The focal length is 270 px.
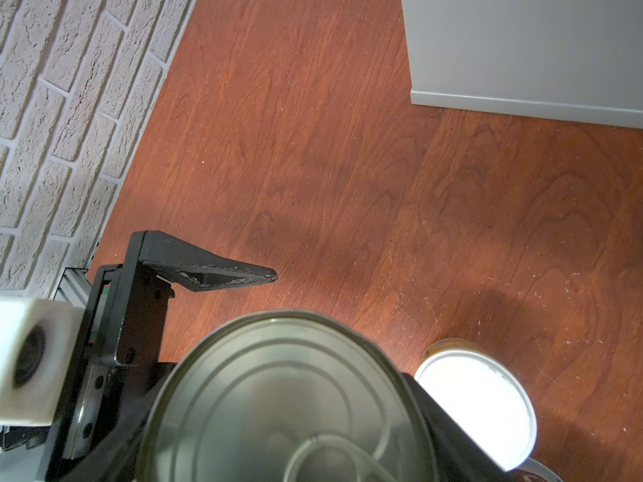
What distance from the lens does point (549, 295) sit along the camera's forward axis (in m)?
0.245

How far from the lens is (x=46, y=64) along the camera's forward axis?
0.395m

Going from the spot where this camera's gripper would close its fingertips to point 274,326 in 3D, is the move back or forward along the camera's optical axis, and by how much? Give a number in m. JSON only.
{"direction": "back", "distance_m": 0.021}

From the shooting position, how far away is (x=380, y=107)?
0.323 metres

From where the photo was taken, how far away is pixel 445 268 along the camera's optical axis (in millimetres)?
273

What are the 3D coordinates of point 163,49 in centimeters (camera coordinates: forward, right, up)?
(54.8, -35.0, 39.8)

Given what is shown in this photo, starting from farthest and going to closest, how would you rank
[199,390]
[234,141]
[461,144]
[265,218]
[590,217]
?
[234,141]
[265,218]
[461,144]
[590,217]
[199,390]

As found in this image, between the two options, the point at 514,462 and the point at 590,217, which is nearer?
the point at 514,462

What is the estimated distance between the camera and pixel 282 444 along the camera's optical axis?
0.067 metres

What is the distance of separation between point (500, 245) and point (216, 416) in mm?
268

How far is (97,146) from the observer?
501 mm

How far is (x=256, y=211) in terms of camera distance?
0.365m

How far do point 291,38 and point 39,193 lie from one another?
53.3 centimetres

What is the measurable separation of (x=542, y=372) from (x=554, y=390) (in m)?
0.012

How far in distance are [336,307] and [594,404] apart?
19.9 centimetres

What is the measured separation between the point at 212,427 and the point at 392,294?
0.241 m

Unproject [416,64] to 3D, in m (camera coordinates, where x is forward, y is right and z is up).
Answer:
(0.253, 0.083, 0.149)

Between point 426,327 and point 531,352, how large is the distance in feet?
0.242

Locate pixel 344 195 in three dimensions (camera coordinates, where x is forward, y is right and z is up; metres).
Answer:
(0.322, 0.023, 0.051)

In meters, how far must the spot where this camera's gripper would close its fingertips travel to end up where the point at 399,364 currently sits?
0.208

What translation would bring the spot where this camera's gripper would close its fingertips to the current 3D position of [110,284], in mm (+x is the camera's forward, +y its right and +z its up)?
(42, -103, 26)

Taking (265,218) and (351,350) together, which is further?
(265,218)

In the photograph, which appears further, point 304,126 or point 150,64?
point 150,64

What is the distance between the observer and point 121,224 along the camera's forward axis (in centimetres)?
48.0

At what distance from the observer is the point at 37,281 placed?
492 mm

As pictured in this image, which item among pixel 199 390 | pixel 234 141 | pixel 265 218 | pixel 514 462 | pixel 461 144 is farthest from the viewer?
pixel 234 141

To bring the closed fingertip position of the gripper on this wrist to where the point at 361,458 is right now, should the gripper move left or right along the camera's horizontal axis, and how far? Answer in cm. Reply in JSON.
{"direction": "right", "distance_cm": 2.4}
